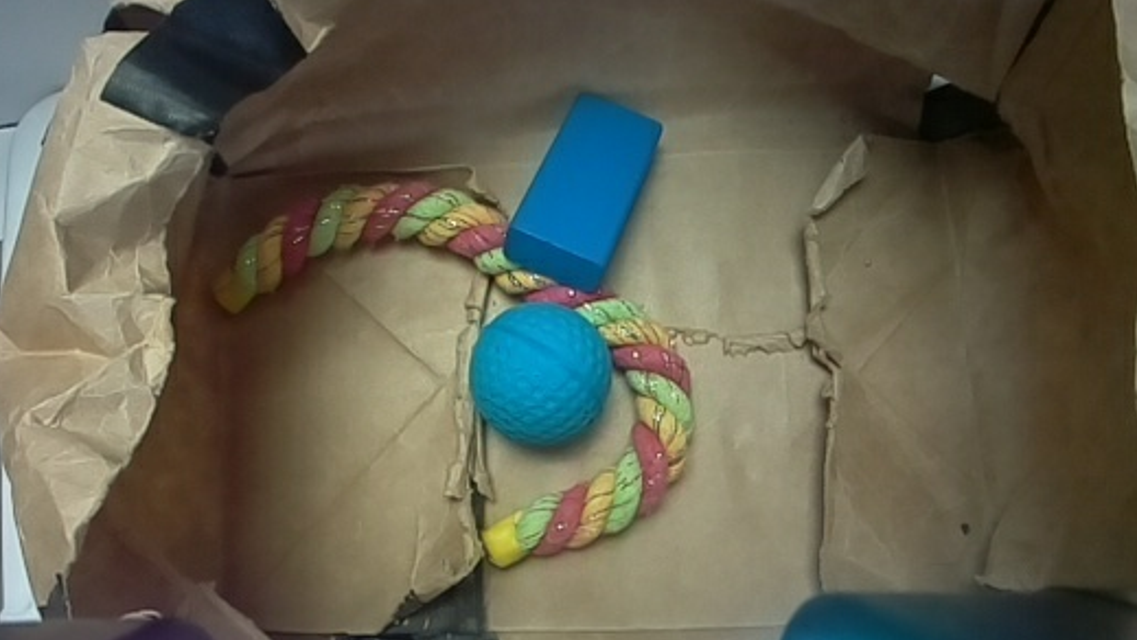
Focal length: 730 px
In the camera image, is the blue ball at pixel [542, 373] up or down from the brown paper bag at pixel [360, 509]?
Up

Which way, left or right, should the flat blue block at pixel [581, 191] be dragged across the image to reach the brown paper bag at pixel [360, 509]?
Left

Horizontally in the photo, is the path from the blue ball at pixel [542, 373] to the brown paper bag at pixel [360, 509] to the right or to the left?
Left

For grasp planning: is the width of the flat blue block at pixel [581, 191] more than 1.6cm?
Yes

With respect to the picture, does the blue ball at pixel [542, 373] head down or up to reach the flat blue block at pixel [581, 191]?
Up

